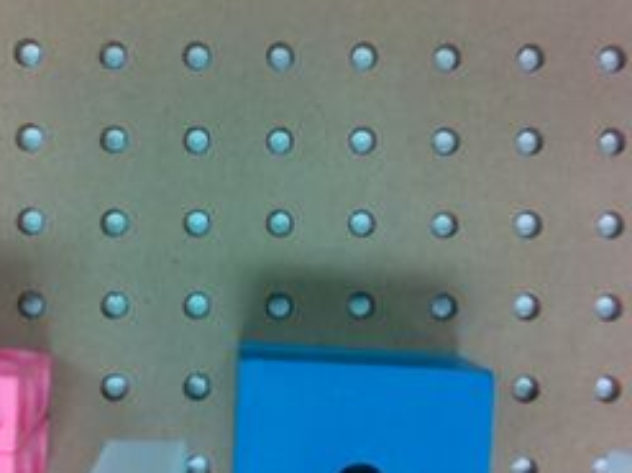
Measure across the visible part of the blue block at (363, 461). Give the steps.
Actual size ≈ 6.5 cm
Opposite edges: (237, 456), (487, 467)
Apparent size = √((487 - 237)² + (467 - 456)²) = 250 px
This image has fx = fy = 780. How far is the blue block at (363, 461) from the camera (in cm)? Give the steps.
Depth = focal length · actual size / apparent size = 780 · 6.5 / 250 = 20.3 cm
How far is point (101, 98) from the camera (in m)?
0.234
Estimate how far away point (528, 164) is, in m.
0.236
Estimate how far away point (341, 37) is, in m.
0.235
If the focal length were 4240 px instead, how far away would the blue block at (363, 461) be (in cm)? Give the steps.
Depth = focal length · actual size / apparent size = 4240 · 6.5 / 250 = 110.2 cm
